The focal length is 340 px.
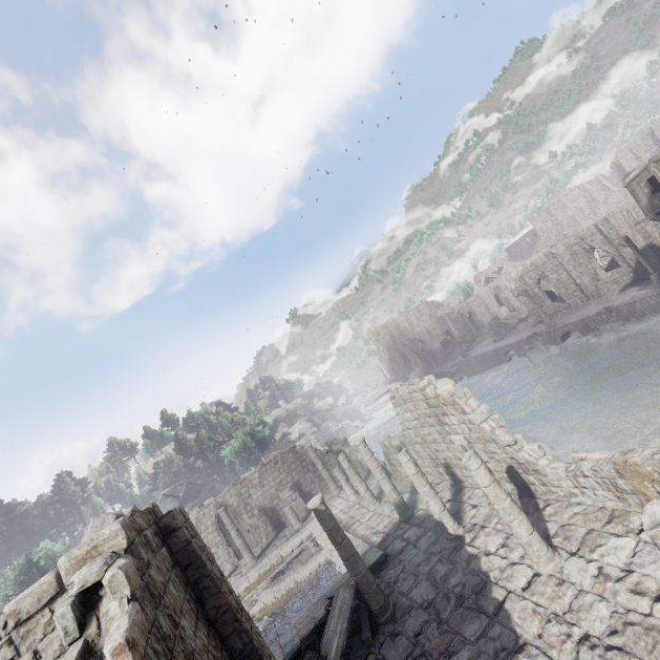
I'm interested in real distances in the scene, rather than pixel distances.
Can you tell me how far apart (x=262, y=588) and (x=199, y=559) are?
14712mm

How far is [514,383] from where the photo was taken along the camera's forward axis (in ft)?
108

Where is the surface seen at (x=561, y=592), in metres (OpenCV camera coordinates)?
(5.39, 6.11, 7.76)

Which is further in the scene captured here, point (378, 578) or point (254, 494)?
point (254, 494)

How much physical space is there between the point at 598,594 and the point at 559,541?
179 centimetres

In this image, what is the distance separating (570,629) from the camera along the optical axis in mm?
6974

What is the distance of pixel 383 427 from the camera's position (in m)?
50.4

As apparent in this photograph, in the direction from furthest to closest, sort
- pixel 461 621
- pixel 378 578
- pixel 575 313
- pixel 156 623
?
pixel 575 313 > pixel 378 578 > pixel 461 621 > pixel 156 623

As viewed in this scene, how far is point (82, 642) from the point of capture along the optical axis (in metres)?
3.49

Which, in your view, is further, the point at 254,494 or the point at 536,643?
the point at 254,494

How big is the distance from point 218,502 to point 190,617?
21.1 meters

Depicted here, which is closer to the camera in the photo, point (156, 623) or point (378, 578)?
point (156, 623)

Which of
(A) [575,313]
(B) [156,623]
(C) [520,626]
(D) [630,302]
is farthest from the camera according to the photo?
(A) [575,313]

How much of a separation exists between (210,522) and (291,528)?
5.88m

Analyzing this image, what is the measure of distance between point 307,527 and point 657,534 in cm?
1878

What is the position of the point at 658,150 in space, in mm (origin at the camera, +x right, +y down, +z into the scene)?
(19136, -10405, 19666)

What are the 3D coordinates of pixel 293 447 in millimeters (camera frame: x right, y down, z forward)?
(-2927, 9440, 26710)

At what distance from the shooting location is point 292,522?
22.6 m

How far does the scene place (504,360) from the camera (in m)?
41.3

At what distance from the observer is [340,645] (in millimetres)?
9475

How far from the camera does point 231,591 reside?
7187mm

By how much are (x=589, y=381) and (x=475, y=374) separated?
20.4m

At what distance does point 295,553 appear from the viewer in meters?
19.2
